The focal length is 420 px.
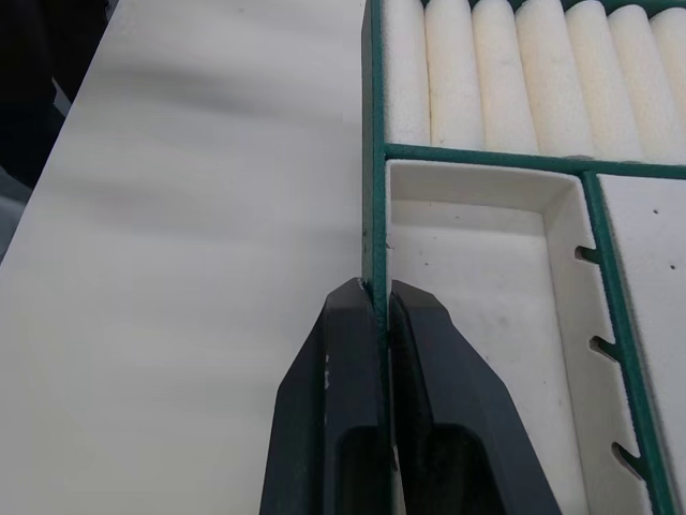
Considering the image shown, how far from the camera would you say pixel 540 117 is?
0.126m

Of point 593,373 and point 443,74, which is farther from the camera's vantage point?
point 443,74

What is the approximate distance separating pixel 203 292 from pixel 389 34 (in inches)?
5.18

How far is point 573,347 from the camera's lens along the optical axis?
0.111m

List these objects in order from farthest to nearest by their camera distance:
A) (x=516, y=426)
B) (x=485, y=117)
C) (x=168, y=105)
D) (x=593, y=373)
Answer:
(x=168, y=105) > (x=485, y=117) > (x=593, y=373) > (x=516, y=426)

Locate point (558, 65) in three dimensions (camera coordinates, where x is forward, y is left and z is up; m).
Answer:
(0.130, -0.067, 0.060)

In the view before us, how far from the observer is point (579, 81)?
0.430 feet

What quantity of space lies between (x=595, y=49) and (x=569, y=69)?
0.014 metres

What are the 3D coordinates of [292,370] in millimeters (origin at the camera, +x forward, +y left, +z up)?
(71, 9, -19)

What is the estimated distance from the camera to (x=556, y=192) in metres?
0.120

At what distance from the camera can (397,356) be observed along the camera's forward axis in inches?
3.12

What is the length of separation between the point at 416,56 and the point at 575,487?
124 mm

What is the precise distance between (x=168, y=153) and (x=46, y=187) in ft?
0.204

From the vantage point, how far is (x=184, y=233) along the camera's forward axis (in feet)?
0.673

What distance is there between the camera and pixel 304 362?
7.2 centimetres

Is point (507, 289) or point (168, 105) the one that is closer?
point (507, 289)

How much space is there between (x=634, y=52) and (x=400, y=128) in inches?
3.46

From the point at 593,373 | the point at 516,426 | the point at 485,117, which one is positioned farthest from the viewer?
the point at 485,117

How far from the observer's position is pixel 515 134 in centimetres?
12.0

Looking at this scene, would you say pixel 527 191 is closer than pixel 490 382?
No

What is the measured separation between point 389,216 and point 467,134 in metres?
0.038

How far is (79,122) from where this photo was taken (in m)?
0.232

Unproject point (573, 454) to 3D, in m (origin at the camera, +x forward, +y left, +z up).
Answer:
(0.105, -0.058, -0.049)
